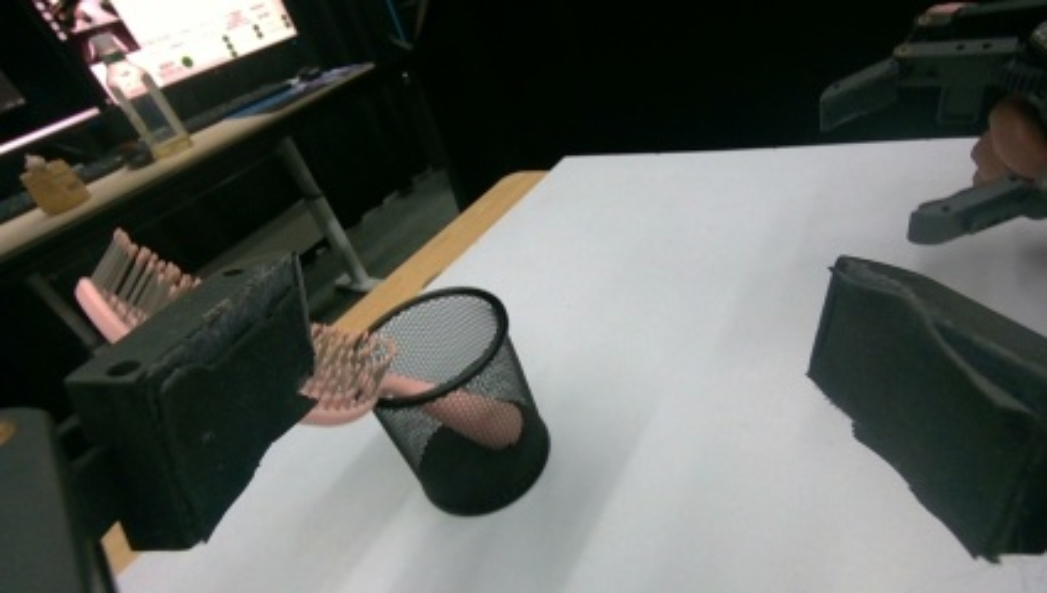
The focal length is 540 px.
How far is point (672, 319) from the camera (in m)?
0.387
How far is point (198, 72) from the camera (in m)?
1.477
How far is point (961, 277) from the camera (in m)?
0.343
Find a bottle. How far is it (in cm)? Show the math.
Position in the image: (144, 105)
Edges: (122, 105), (154, 83)
Apparent span = √((154 - 122)² + (105 - 83)²) = 39 px
Physical span ≈ 8.0 cm
Depth = focal length · physical span / apparent span = 540 · 8.0 / 39 = 110.8 cm
